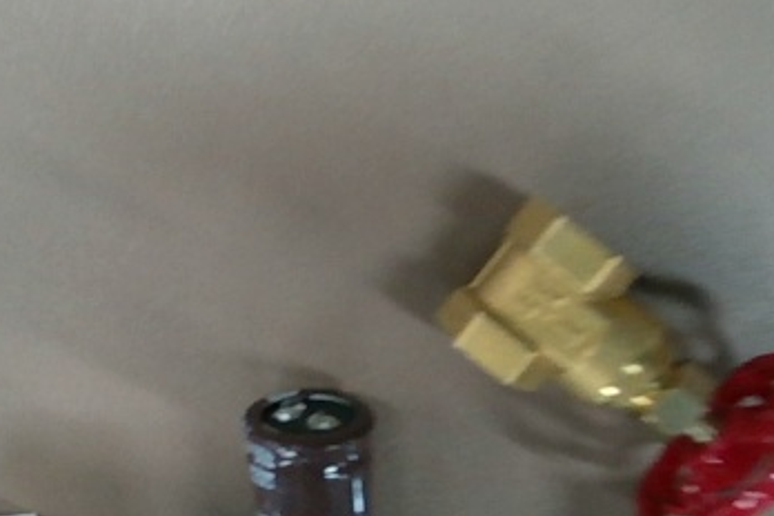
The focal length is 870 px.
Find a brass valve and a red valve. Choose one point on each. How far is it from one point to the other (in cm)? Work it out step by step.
Brass valve: pixel (548, 312), depth ≈ 17.5 cm
Red valve: pixel (706, 492), depth ≈ 16.6 cm
Difference in the image plane ≈ 4.5 cm
Depth difference = 17.5 − 16.6 = 0.9 cm
Straight-line distance = √(difference in the image plane² + depth difference²) = √(4.5² + 0.9²) = 4.6 cm
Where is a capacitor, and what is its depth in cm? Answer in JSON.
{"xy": [310, 452], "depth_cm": 18.5}
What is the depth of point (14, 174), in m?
0.195
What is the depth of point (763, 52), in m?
0.178
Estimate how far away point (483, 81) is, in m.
0.183
